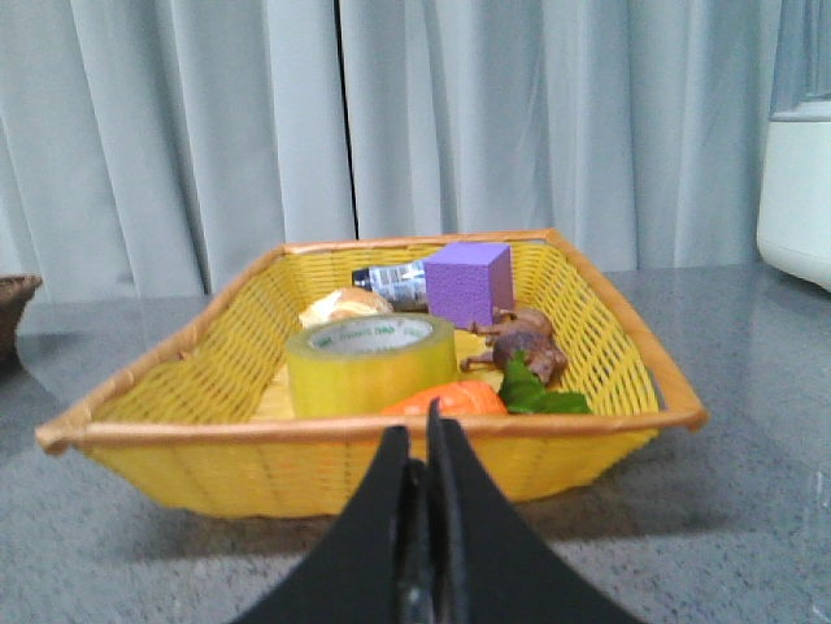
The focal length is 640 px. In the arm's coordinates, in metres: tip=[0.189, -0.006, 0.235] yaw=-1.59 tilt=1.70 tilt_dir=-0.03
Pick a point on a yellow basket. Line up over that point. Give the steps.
Yellow basket: at (168, 450)
Spot straight below the gripper: below the picture
Error right in the picture: about -0.119 m
Error up in the picture: about 0.155 m
Picture right, in the arm's axes = (cos(yaw), sin(yaw)) = (cos(-1.59), sin(-1.59)) = (-0.019, -1.000)
Picture up, in the arm's axes = (-sin(yaw), cos(yaw)) = (1.000, -0.019)
Move = error right * picture right + error up * picture up = -0.119 * (-0.019, -1.000) + 0.155 * (1.000, -0.019) = (0.157, 0.116) m
New position = tip + move = (0.189, -0.006) + (0.157, 0.116) = (0.346, 0.110) m
Distance to move = sqrt(0.157^2 + 0.116^2) = 0.195 m
Lined up already (within 0.02 m)? 0.195 >= 0.02, so no
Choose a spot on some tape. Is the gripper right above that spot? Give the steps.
Tape: at (370, 360)
Spot straight below the gripper: below the picture
Error right in the picture: about -0.035 m
Error up in the picture: about 0.242 m
Picture right, in the arm's axes = (cos(yaw), sin(yaw)) = (cos(-1.59), sin(-1.59)) = (-0.019, -1.000)
Picture up, in the arm's axes = (-sin(yaw), cos(yaw)) = (1.000, -0.019)
Move = error right * picture right + error up * picture up = -0.035 * (-0.019, -1.000) + 0.242 * (1.000, -0.019) = (0.243, 0.030) m
New position = tip + move = (0.189, -0.006) + (0.243, 0.030) = (0.432, 0.024) m
Distance to move = sqrt(0.243^2 + 0.030^2) = 0.245 m
Lined up (within 0.02 m)? 0.245 >= 0.02, so no
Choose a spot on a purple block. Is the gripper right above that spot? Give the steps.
Purple block: at (468, 282)
Spot straight below the gripper: below the picture
Error right in the picture: about 0.035 m
Error up in the picture: about 0.419 m
Picture right, in the arm's axes = (cos(yaw), sin(yaw)) = (cos(-1.59), sin(-1.59)) = (-0.019, -1.000)
Picture up, in the arm's axes = (-sin(yaw), cos(yaw)) = (1.000, -0.019)
Move = error right * picture right + error up * picture up = 0.035 * (-0.019, -1.000) + 0.419 * (1.000, -0.019) = (0.418, -0.043) m
New position = tip + move = (0.189, -0.006) + (0.418, -0.043) = (0.607, -0.049) m
Distance to move = sqrt(0.418^2 + (-0.043)^2) = 0.420 m
Lined up (within 0.02 m)? 0.420 >= 0.02, so no
